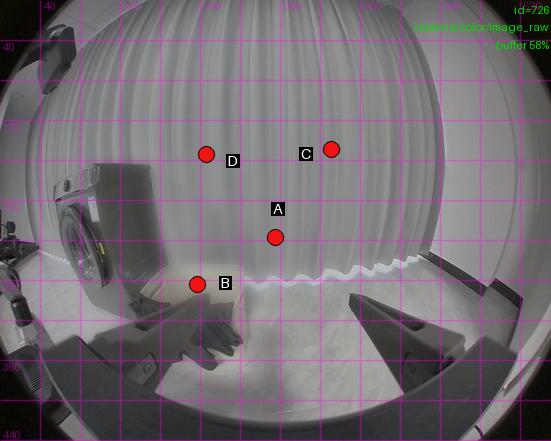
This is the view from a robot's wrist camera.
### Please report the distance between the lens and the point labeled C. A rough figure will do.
The camera is separated from the point labeled C by 78cm.

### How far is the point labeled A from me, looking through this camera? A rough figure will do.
The camera depth at the point labeled A is 92cm.

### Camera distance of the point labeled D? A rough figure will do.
From the viewpoint of this photo, the point labeled D is 79cm away.

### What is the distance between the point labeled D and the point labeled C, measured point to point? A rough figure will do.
Taking depth into account, the point labeled D and the point labeled C are 72cm apart.

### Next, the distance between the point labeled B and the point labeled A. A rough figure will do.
The distance of the point labeled B from the point labeled A is about 51cm.

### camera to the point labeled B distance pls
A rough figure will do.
Seen from the camera, the point labeled B lies at a depth of 63cm.

